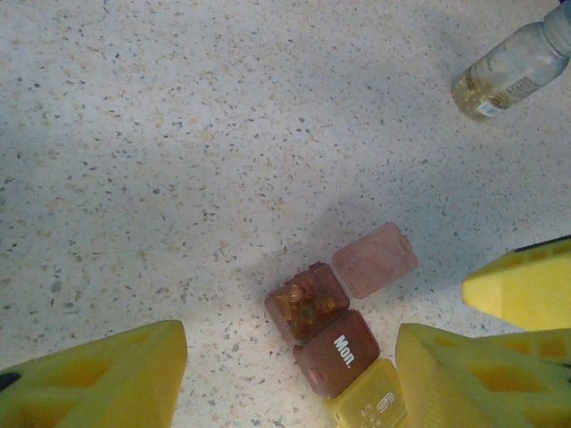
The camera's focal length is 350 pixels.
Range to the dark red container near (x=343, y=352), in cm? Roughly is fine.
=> 17cm
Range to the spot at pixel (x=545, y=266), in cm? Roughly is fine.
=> 17cm
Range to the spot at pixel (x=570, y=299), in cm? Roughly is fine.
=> 17cm
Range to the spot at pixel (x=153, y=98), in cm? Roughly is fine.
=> 20cm
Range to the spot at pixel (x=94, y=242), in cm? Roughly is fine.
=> 16cm
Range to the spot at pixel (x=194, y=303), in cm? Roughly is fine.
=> 17cm
